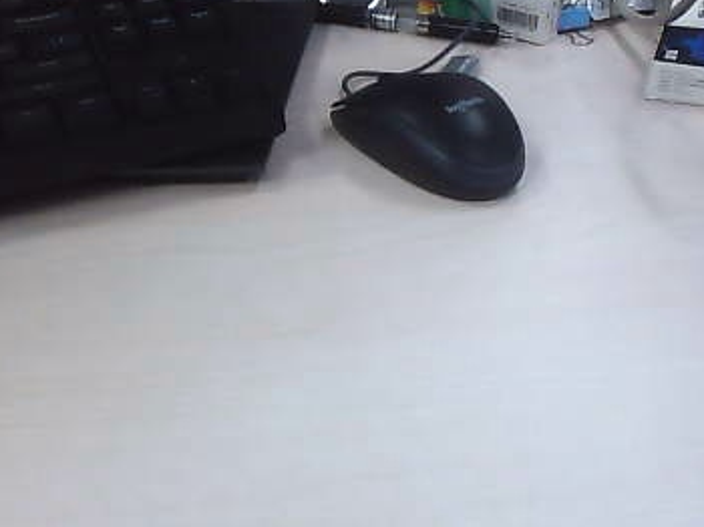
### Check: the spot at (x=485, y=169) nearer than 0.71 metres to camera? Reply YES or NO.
YES

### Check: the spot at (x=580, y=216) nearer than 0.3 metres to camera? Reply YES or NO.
NO

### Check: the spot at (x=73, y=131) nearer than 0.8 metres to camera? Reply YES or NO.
YES

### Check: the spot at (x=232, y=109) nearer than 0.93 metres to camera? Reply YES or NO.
YES

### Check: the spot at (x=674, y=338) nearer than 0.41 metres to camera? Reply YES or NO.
YES

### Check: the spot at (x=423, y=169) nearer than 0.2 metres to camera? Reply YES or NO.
NO

